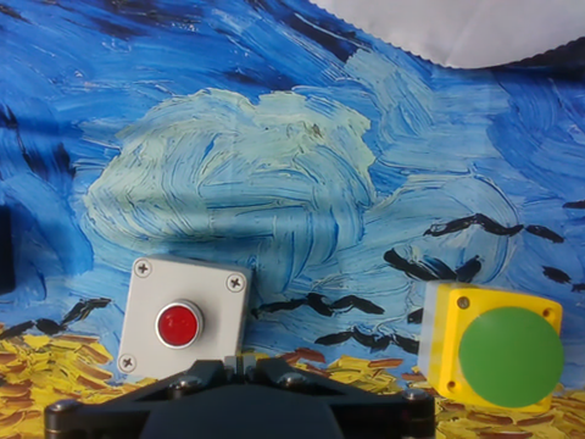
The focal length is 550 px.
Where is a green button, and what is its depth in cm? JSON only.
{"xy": [510, 342], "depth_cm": 32.8}
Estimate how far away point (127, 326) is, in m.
0.346
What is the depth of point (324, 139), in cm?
42.2
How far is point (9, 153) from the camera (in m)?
0.435
